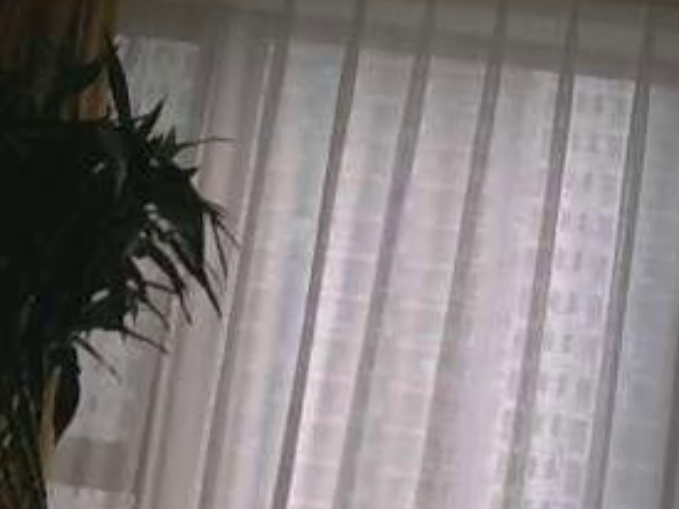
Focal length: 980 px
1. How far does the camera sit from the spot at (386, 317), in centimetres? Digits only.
247.4
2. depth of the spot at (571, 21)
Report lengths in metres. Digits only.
2.604
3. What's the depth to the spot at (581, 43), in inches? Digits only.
101.5
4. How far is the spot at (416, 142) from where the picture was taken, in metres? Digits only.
2.579
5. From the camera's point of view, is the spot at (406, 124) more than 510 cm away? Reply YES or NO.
NO
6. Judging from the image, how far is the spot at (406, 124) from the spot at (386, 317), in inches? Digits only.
20.1
